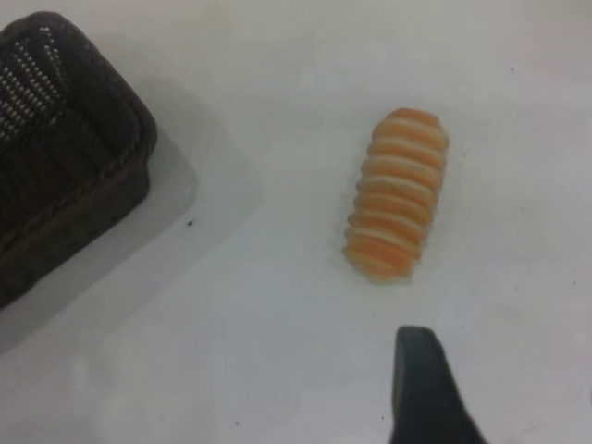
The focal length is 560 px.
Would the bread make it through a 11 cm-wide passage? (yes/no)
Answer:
yes
